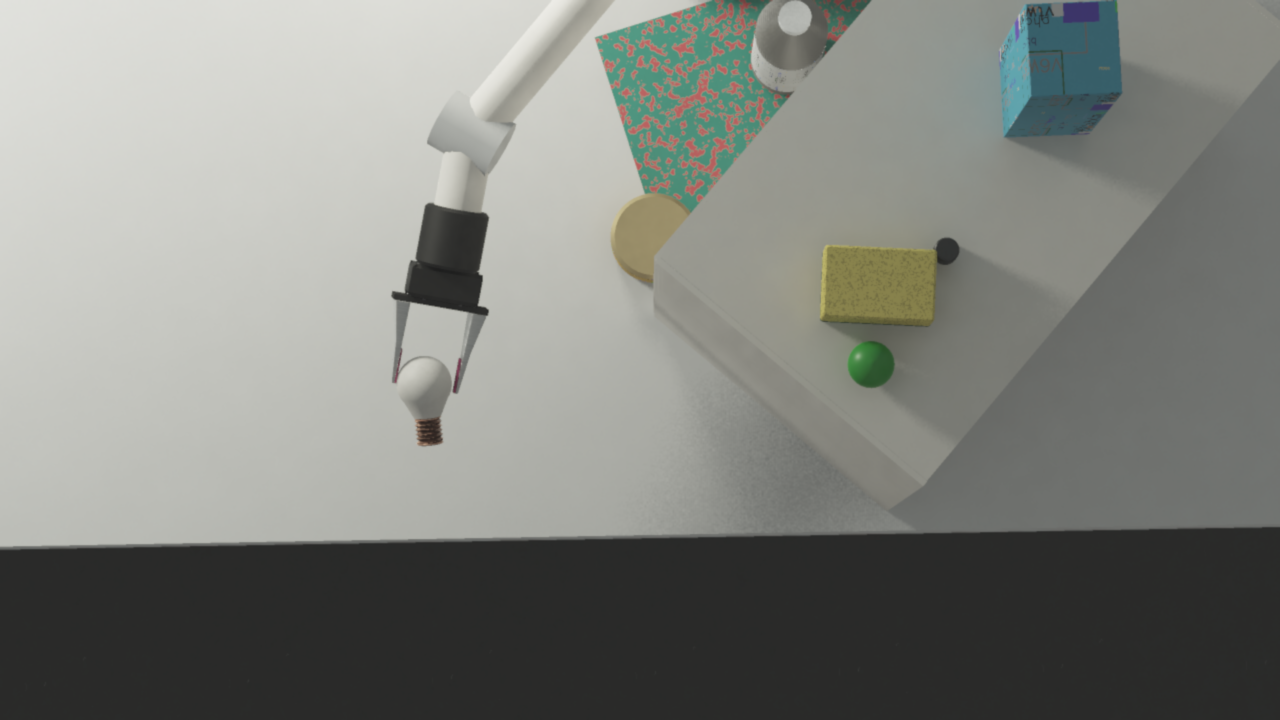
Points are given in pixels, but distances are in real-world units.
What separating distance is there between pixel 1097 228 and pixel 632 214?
566 mm

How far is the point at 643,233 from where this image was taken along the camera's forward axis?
320.4 centimetres

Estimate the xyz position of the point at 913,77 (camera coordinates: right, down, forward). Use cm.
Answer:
(23.4, -24.2, 281.7)

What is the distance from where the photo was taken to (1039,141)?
2.811m

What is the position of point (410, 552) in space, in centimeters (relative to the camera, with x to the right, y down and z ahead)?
(-28.2, 23.6, 404.5)

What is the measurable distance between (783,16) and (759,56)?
10.9cm

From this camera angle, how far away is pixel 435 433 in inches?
120.82

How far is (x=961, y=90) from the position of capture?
110.85 inches

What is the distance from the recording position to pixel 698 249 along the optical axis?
9.197 ft

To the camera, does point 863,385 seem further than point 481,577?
No

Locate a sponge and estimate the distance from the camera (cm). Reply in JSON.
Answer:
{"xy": [878, 285], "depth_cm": 276.0}

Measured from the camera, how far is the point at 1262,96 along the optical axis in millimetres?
3252

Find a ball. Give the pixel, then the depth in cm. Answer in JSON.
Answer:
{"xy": [871, 364], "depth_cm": 275.4}

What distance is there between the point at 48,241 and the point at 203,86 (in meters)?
0.216

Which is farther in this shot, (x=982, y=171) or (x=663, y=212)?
(x=663, y=212)

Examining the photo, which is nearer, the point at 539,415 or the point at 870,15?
the point at 870,15

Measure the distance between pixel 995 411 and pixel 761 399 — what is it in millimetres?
239

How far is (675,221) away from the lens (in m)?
3.205

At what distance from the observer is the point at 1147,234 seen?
3240 mm
